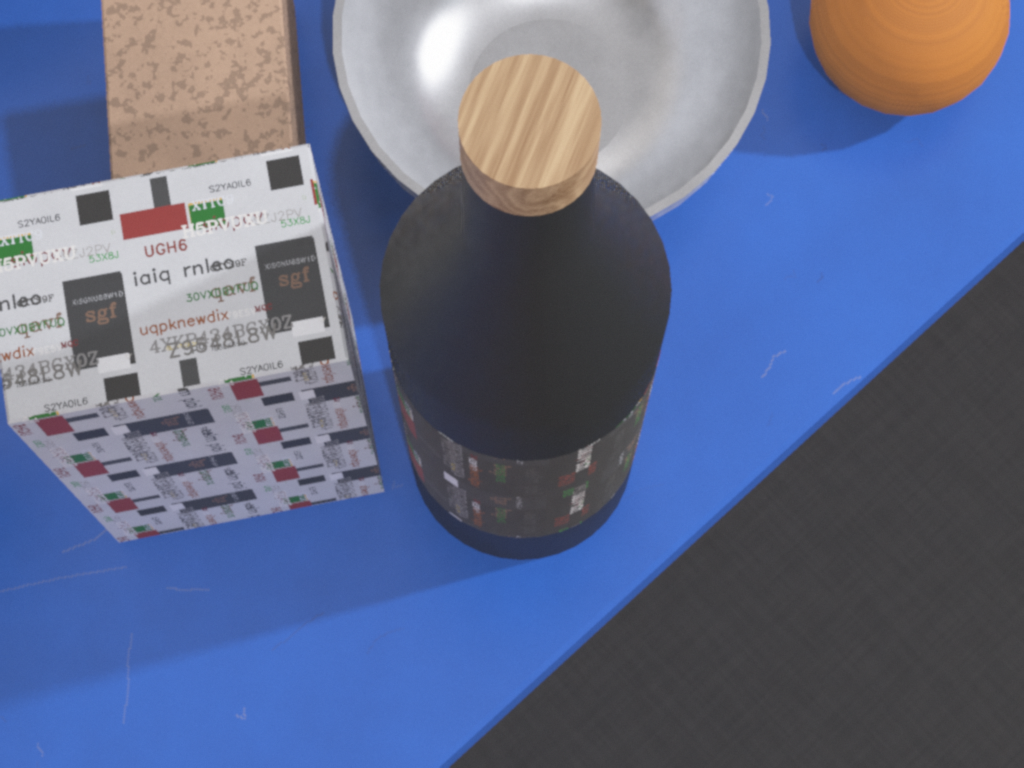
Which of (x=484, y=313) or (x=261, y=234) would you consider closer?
(x=484, y=313)

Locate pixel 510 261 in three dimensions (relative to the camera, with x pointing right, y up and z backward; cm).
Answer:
(0.0, 2.8, -49.0)

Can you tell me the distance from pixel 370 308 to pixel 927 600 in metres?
0.718

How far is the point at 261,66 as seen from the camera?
69.9cm

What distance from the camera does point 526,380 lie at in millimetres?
533

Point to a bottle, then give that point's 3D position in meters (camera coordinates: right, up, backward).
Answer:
(524,319), at (0.003, 0.015, -0.514)

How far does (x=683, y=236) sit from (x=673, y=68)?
6.0 centimetres

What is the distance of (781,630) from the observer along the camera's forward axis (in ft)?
4.495

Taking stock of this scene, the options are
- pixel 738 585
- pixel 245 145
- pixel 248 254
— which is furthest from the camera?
pixel 738 585

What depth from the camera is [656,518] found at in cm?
73.2

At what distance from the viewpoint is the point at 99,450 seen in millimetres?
611

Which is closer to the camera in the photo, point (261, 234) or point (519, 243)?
point (519, 243)

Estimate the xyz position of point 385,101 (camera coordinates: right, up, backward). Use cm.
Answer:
(-4.4, 9.8, -74.6)

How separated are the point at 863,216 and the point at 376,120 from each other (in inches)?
6.91

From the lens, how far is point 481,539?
0.705m

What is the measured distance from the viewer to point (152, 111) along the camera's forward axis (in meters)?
0.695

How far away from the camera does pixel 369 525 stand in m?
0.731

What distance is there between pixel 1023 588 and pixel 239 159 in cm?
90.8
